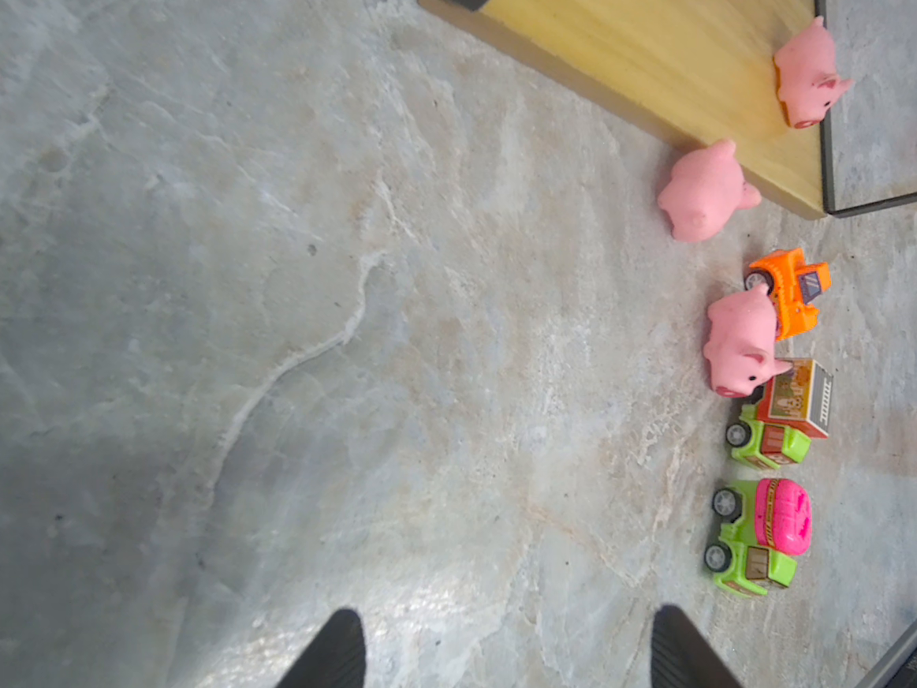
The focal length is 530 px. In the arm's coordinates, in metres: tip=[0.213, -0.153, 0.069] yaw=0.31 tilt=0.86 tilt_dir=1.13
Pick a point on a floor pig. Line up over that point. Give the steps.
Floor pig: pixel (738, 345)
Where the gripper would land: (359, 558)
Gap right in the picture: about 0.171 m
Gap up in the picture: about 0.061 m
Picture right, in the arm's axes = (cos(yaw), sin(yaw)) = (cos(0.31), sin(0.31)) = (0.952, 0.305)
Picture up, in the arm's axes = (-sin(yaw), cos(yaw)) = (-0.305, 0.952)
Move = gap right * picture right + gap up * picture up = 0.171 * (0.952, 0.305) + 0.061 * (-0.305, 0.952) = (0.144, 0.110) m
Target = tip + move = (0.213, -0.153) + (0.144, 0.110) = (0.357, -0.043) m
Distance to move = sqrt(0.144^2 + 0.110^2) = 0.181 m
Already lined up (within 0.02 m)? 0.181 >= 0.02, so no
